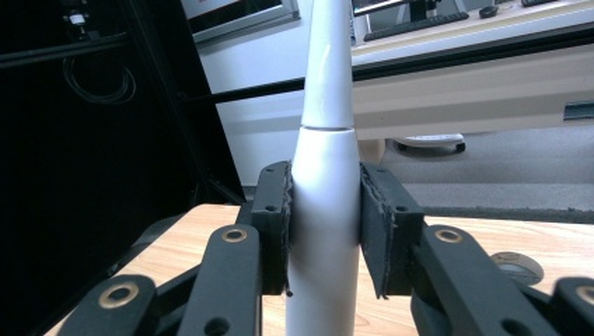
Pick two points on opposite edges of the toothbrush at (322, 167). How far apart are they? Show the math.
Real size: about 2.1 cm
Opposite edges: (292, 167), (359, 169)
Size in pixels = sqrt((359 - 292)^2 + (169 - 167)^2) = 67 px
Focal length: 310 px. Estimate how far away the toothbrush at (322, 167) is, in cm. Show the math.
Depth = focal length * real size / size in pixels = 310 * 2.1 / 67 = 9.7 cm
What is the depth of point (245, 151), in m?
1.68
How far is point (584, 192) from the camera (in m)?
1.22
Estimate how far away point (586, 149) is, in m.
1.47
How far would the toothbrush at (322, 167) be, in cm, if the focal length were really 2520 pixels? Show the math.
Depth = focal length * real size / size in pixels = 2520 * 2.1 / 67 = 79.0 cm
